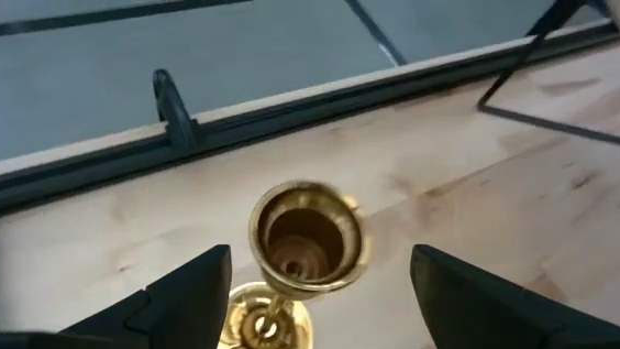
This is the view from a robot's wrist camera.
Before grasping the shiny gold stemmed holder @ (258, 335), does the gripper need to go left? yes
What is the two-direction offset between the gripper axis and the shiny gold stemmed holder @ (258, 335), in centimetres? left 3.0, down 9.7
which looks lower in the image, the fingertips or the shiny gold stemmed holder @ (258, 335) the shiny gold stemmed holder @ (258, 335)
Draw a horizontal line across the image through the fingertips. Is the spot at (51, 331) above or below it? below
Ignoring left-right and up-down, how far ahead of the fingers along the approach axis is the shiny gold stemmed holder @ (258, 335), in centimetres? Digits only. 8.2
